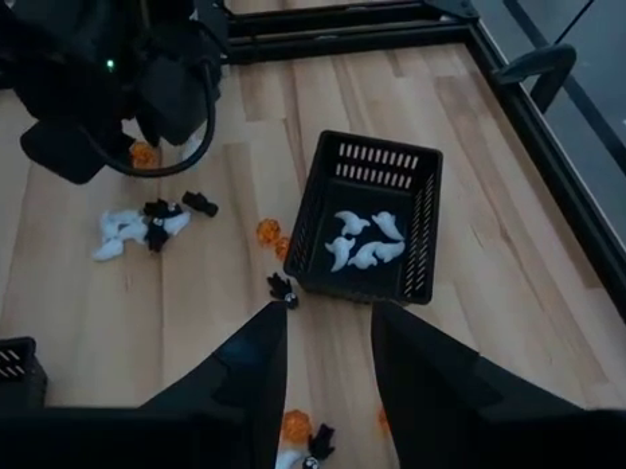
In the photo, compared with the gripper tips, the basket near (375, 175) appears higher.
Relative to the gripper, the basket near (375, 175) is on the right.
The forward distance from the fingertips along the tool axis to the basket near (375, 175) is 33.1 cm.
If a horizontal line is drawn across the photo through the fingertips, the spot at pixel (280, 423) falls below it.
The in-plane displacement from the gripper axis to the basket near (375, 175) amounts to 7.6 cm right and 3.4 cm down.
